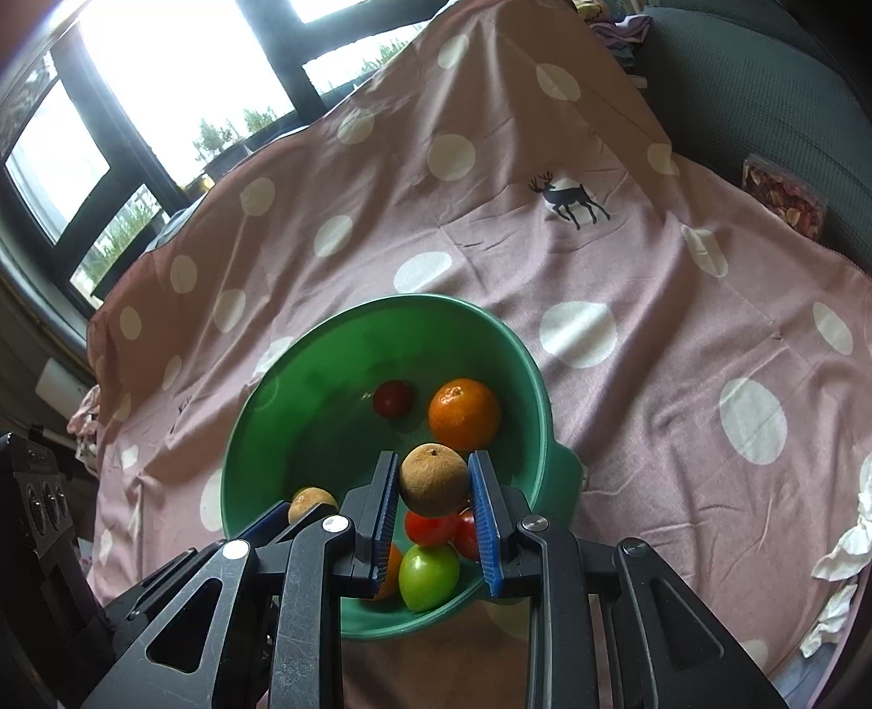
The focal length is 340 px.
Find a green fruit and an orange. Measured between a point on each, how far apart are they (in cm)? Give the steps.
Green fruit: at (428, 576), depth ≈ 15.2 cm
Orange: at (465, 412), depth ≈ 19.6 cm
Offset in the image plane ≈ 8.4 cm
Depth offset = 19.6 - 15.2 = 4.4 cm
Straight-line distance = √(offset in the image plane² + depth offset²) = √(8.4² + 4.4²) = 9.5 cm
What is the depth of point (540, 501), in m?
0.12
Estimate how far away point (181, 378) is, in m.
0.45
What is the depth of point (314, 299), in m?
0.40
